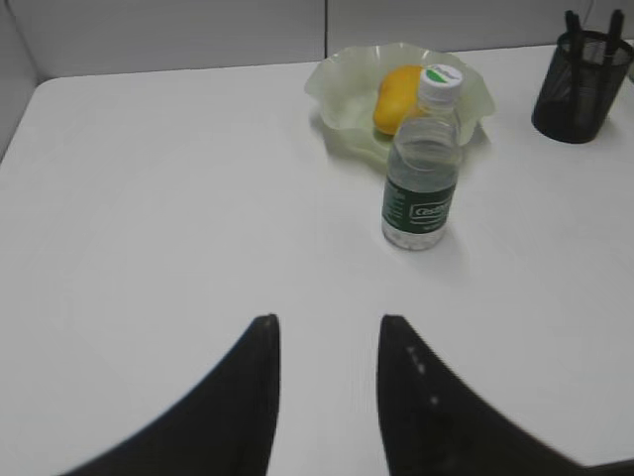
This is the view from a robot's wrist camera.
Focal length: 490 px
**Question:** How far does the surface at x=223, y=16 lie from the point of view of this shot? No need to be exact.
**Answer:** 0.65 m

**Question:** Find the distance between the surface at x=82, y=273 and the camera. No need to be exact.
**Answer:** 0.44 m

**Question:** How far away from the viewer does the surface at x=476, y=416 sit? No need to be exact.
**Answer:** 0.08 m

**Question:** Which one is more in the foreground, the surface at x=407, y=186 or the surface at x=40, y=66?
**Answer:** the surface at x=407, y=186

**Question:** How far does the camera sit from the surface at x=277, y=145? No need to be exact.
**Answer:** 0.58 m

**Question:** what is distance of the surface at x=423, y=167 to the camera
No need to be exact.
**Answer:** 0.39 m

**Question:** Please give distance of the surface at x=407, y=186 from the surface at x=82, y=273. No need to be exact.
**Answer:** 0.30 m

